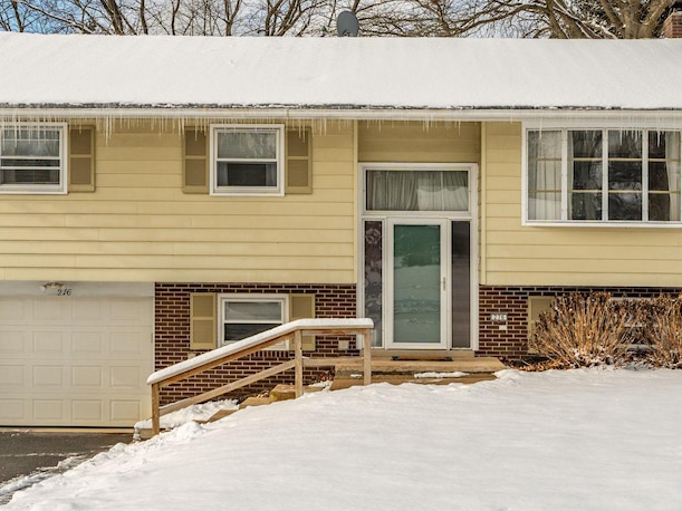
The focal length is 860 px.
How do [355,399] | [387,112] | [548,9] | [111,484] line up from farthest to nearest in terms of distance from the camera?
[548,9]
[387,112]
[355,399]
[111,484]

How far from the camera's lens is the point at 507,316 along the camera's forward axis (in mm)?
12377

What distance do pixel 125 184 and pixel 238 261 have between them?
6.48 ft

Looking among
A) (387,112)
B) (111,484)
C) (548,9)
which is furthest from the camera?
(548,9)

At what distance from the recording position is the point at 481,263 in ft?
40.4

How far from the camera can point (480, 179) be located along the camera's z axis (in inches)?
490

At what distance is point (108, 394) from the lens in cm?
1297

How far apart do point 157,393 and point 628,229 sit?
266 inches

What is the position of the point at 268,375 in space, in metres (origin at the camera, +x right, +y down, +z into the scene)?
(-0.89, 1.46, 10.53)

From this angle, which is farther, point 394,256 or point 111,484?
point 394,256

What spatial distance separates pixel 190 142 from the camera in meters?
12.3

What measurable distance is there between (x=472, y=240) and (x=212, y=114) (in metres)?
4.21

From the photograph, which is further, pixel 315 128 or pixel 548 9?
pixel 548 9

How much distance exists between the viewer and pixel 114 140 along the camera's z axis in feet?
40.5

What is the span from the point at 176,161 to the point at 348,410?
5054 mm

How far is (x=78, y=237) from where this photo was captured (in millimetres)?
12408

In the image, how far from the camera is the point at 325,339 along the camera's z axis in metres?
12.5

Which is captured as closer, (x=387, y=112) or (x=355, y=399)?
(x=355, y=399)

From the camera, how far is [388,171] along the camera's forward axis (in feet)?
41.8

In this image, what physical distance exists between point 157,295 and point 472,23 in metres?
13.1

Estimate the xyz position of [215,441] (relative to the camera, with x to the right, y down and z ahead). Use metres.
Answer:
(-1.24, 1.85, 8.59)

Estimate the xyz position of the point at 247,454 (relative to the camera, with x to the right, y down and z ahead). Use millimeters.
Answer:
(-838, 1778, 7729)

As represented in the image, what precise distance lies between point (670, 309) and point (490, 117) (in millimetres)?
3655
